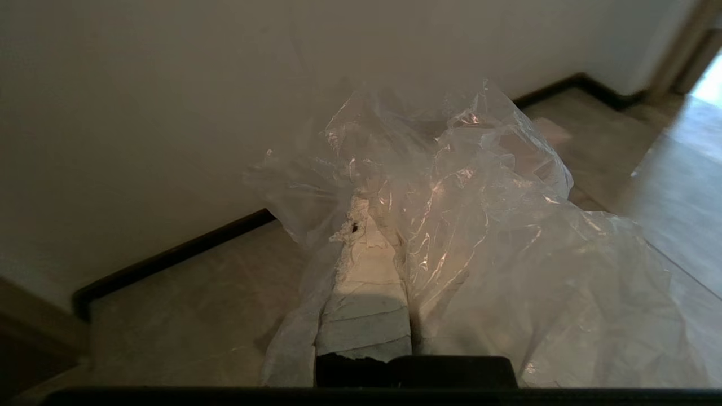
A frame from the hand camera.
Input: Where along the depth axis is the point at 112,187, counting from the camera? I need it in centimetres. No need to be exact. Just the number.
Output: 68
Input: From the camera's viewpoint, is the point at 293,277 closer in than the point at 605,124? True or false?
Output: true
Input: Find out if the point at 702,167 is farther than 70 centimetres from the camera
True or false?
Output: true
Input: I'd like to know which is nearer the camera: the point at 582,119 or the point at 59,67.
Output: point at 59,67
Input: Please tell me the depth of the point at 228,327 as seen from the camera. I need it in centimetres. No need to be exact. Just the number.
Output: 83
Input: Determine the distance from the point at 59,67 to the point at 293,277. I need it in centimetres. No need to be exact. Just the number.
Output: 59
